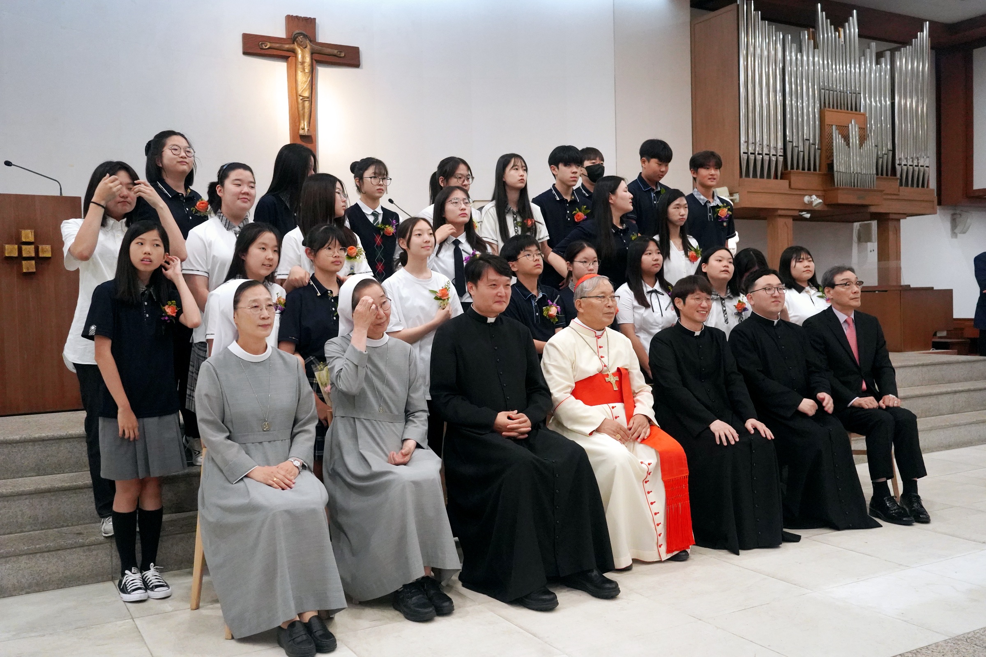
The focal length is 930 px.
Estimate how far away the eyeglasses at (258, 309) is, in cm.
355.0
